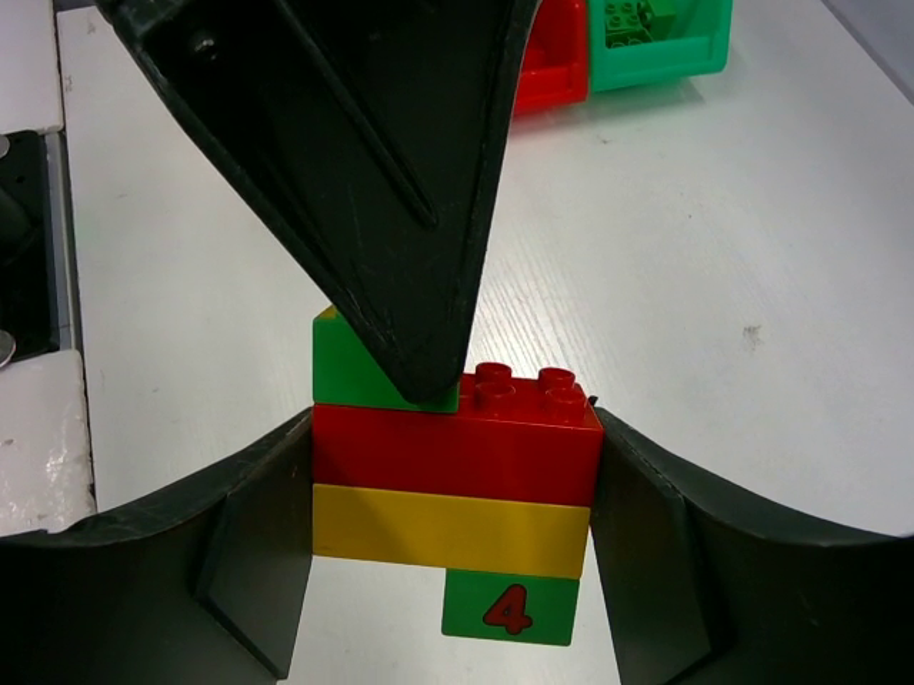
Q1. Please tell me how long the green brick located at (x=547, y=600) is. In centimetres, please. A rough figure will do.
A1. 3

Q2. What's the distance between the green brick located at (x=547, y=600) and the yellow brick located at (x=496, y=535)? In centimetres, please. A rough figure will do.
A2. 2

